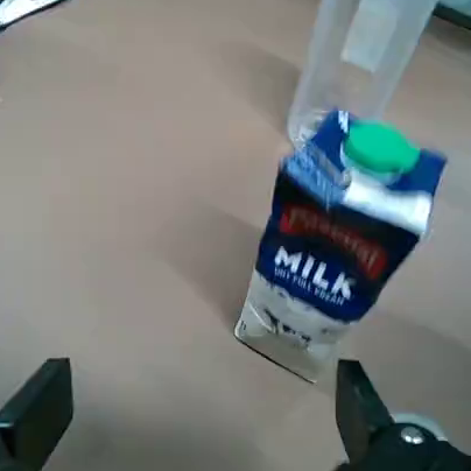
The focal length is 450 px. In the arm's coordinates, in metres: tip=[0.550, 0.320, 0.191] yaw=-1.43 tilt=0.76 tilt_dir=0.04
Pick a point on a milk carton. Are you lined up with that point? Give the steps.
Milk carton: pixel (322, 254)
Spot straight below the gripper: (195, 454)
Offset right in the image ≈ 0.057 m
Offset up in the image ≈ 0.070 m
Image right, in the arm's axes = (cos(yaw), sin(yaw)) = (cos(-1.43), sin(-1.43)) = (0.140, -0.990)
Image up, in the arm's axes = (-sin(yaw), cos(yaw)) = (0.990, 0.140)
Move = offset right × image right + offset up × image up = 0.057 × (0.140, -0.990) + 0.070 × (0.990, 0.140) = (0.077, -0.047) m
Target = tip + move = (0.550, 0.320) + (0.077, -0.047) = (0.627, 0.273) m
Length of the move = √(0.077² + (-0.047)²) = 0.090 m
Lined up (within 0.02 m)? 0.090 ≥ 0.02, so no
